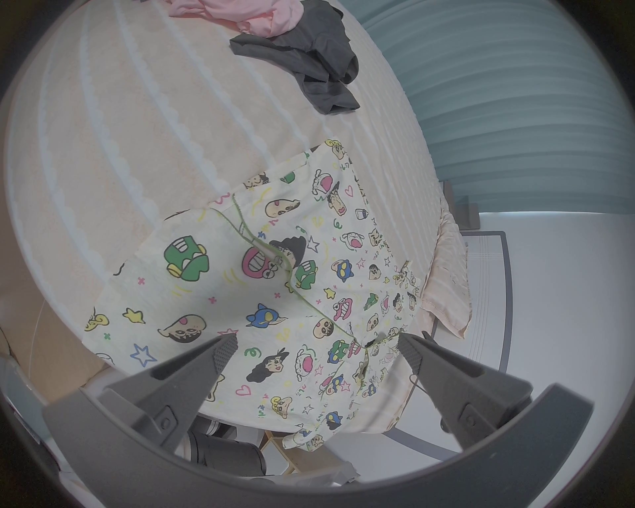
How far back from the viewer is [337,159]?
0.938 feet

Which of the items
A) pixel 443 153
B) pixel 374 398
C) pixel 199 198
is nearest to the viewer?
pixel 199 198

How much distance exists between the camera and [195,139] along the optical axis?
147 mm

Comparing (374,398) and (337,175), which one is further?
(374,398)

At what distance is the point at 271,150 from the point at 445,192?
4.958 ft

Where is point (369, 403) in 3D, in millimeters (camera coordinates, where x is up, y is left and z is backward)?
(-466, -163, -416)

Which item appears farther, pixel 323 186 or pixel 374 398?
pixel 374 398

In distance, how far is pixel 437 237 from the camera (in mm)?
775

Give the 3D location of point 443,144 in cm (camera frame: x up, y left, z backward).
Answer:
(84.0, -96.2, -98.0)

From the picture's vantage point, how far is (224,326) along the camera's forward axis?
0.560 ft

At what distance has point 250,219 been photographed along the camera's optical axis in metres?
0.19

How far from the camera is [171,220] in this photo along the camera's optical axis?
0.14 meters

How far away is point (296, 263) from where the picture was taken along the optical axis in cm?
20.7

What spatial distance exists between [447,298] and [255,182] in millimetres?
845

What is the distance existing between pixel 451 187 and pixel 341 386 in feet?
5.67

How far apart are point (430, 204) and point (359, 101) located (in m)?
0.61

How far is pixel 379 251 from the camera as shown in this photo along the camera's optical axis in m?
0.38

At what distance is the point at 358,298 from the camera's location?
0.33 metres

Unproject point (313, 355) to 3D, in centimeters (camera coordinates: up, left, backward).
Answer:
(-16.7, 0.7, -25.9)

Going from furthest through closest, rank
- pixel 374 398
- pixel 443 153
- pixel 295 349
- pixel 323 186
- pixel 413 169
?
1. pixel 443 153
2. pixel 413 169
3. pixel 374 398
4. pixel 323 186
5. pixel 295 349

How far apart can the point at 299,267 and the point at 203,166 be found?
172mm

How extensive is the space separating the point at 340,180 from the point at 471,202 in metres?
1.65

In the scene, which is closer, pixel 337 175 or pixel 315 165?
pixel 315 165
